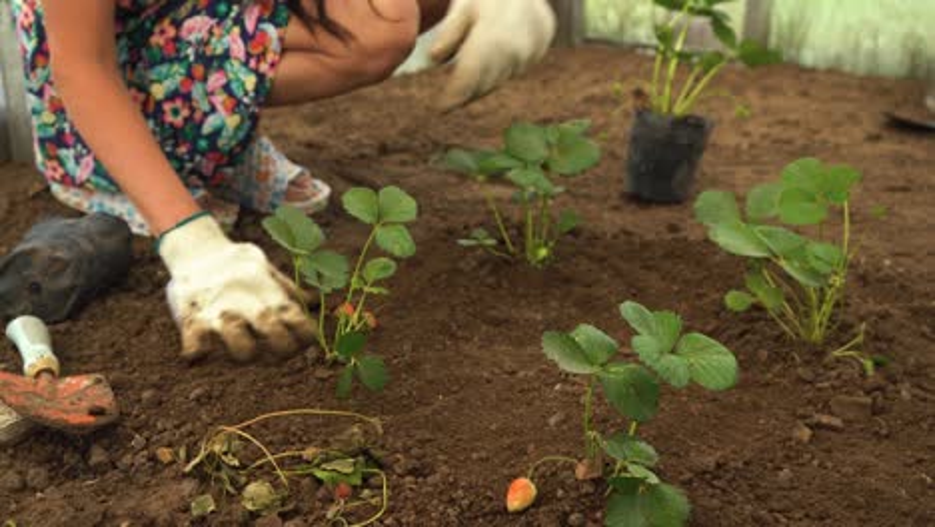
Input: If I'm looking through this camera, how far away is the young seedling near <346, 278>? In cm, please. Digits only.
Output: 181
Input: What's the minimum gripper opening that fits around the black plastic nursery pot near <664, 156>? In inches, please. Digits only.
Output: 5
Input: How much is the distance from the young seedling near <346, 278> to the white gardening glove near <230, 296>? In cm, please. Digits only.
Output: 13
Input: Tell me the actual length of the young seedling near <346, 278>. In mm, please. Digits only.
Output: 223
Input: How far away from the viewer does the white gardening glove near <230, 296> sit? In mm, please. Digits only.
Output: 1810
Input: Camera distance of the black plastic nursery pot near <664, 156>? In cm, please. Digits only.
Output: 240
